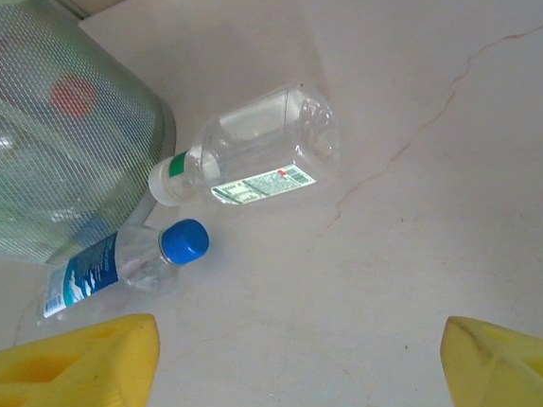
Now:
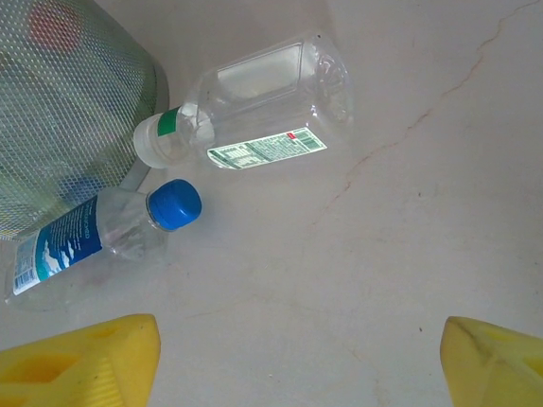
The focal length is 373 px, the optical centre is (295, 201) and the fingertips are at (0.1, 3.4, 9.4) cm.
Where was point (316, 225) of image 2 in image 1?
[310, 253]
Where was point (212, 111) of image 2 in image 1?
[216, 152]
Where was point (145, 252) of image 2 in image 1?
[159, 282]
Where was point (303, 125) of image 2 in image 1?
[290, 162]
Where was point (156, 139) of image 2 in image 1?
[168, 180]
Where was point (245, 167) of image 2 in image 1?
[246, 201]
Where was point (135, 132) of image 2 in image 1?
[150, 175]
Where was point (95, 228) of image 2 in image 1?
[113, 261]
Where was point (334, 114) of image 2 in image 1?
[321, 151]
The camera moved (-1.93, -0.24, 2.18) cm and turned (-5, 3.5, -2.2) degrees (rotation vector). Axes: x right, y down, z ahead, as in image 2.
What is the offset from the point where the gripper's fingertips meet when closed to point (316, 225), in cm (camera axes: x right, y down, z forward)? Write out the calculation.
Match in image 1: (310, 253)
Lens distortion: small
With the camera's turn undone = (310, 253) rotated by (5, -3.5, 2.2) degrees = (286, 220)
Shift in x = 286 - 316 = -30 px
Pixels from centre = 286 - 295 = -9 px
Depth = (focal length × move right - pixels from centre × move ahead) / shift = (373 × (-1.93) - (-9) × 2.18) / (-30) = (-719.89 - (-19.62)) / (-30) = -700.27 / (-30) = 23.3 cm
Right of the camera = (x - centre x) × depth / focal length = (316 - 295) × 23.3 / 373 = 1.3 cm
Down from the camera = (y - centre y) × depth / focal length = (225 - 201) × 23.3 / 373 = 1.5 cm
From the fingertips = (right, down, depth) - fingertips = (1.3, 1.5, 23.3) - (0.1, 3.4, 9.4) = (1.2, -1.9, 13.9) cm
Between the fingers? no
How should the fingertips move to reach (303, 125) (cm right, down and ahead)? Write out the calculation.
Match in image 1: (290, 162)
Lens distortion: small
With the camera's turn undone = (290, 162) rotated by (5, -3.5, 2.2) degrees = (269, 128)
Shift in x = 269 - 303 = -34 px
Pixels from centre = 269 - 295 = -26 px
Depth = (focal length × move right - pixels from centre × move ahead) / shift = (373 × (-1.93) - (-26) × 2.18) / (-34) = (-719.89 - (-56.68)) / (-34) = -663.21 / (-34) = 19.5 cm
Right of the camera = (x - centre x) × depth / focal length = (303 - 295) × 19.5 / 373 = 0.4 cm
Down from the camera = (y - centre y) × depth / focal length = (125 - 201) × 19.5 / 373 = -4.0 cm
From the fingertips = (right, down, depth) - fingertips = (0.4, -4.0, 19.5) - (0.1, 3.4, 9.4) = (0.3, -7.4, 10.1) cm
Between the fingers? no
